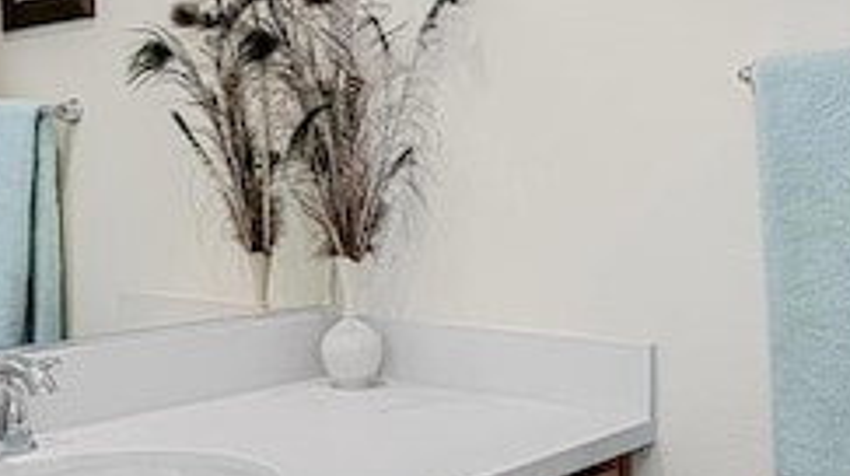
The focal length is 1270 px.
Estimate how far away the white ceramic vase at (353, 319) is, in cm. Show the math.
Edges: (353, 260), (352, 389)
Real size ≈ 19.4 cm
Size in the image = √((353 − 352)² + (389 − 260)²) = 129 px
Depth = focal length × real size ÷ size in the image = 1270 × 19.4 ÷ 129 = 191.0 cm
